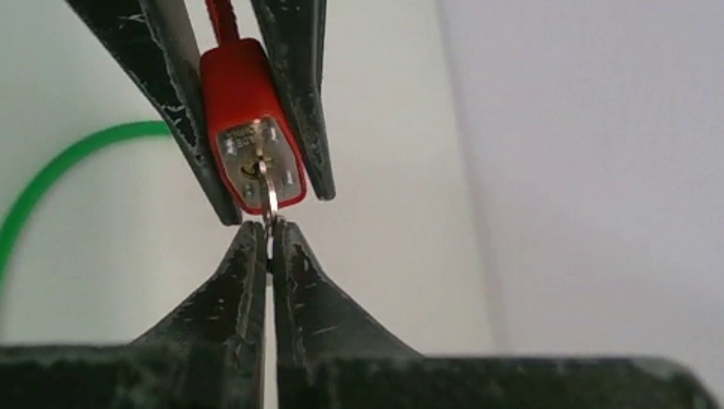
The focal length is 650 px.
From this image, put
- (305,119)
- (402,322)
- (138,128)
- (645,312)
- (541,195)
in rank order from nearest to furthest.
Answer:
(305,119)
(138,128)
(402,322)
(645,312)
(541,195)

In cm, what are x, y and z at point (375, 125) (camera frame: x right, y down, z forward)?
(1.3, -9.1, 73.5)

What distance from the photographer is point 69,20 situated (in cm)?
42.5

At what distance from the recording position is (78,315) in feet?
1.280

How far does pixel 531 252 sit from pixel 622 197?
4.97 inches

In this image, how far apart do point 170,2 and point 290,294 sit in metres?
0.081

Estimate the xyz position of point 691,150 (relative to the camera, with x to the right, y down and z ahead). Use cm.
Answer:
(35.9, -6.2, 76.0)

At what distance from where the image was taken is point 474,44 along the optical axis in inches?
36.08

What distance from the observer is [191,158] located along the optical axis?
154mm

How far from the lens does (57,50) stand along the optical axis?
0.412m

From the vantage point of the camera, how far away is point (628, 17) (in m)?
0.804

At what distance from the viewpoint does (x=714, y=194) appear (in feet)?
2.447

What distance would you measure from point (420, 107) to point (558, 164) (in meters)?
0.183

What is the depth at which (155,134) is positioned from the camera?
18.32 inches

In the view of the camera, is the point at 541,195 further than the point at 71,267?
Yes

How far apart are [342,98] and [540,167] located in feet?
0.981

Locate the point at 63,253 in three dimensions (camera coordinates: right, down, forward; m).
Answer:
(-0.188, 0.032, 0.388)

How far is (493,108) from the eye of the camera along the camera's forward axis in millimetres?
894

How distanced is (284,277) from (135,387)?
0.072 meters

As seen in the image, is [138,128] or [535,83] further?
[535,83]

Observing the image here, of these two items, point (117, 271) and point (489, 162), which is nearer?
point (117, 271)

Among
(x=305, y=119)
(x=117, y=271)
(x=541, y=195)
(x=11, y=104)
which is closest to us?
(x=305, y=119)

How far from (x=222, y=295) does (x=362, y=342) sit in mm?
26
